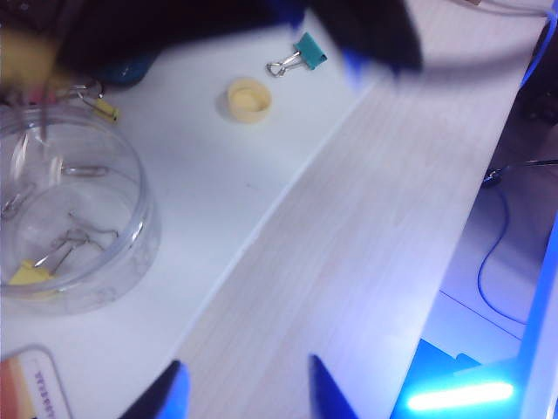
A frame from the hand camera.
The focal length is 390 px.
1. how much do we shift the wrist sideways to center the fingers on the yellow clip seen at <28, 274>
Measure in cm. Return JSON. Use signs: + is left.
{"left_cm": 13.9}
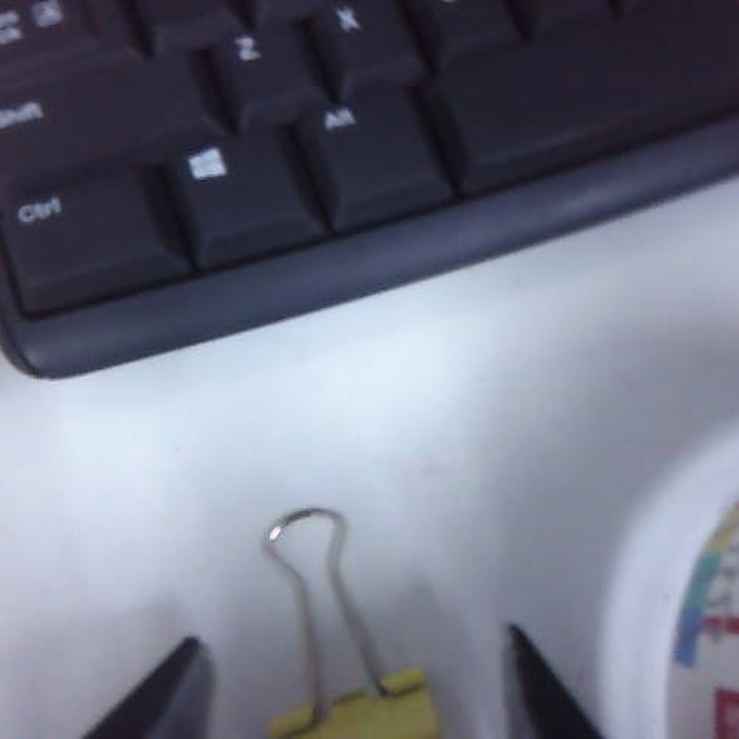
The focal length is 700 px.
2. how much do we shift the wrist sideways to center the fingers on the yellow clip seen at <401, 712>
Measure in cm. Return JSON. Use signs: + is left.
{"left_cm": -0.6}
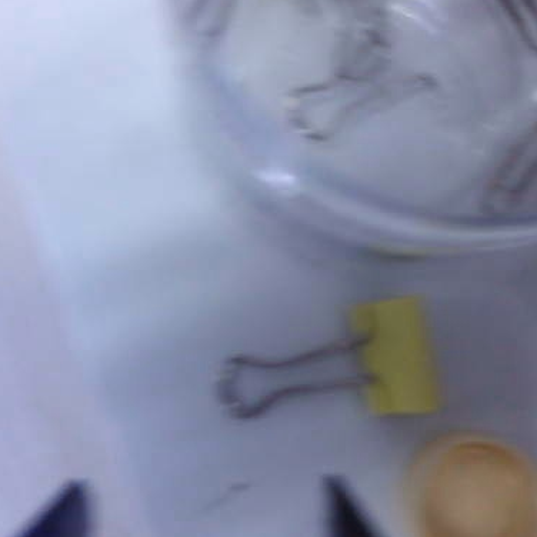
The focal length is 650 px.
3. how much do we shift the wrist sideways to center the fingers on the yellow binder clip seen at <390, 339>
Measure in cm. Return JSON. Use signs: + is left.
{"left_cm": -3.5}
